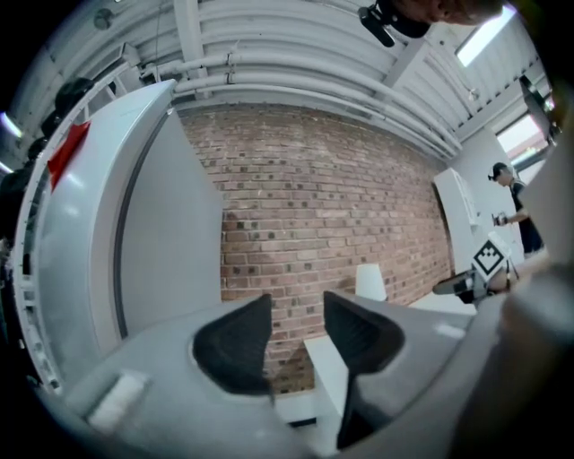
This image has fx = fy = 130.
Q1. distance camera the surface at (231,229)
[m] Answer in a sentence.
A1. Along the camera's viewing axis, the surface at (231,229) is 0.662m out.

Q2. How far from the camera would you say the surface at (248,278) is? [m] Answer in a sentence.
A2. By my estimate, the surface at (248,278) is 0.619m from the camera.

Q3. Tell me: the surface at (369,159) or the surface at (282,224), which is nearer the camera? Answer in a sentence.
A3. Out of the surface at (369,159) and the surface at (282,224), closest to the camera is the surface at (282,224).

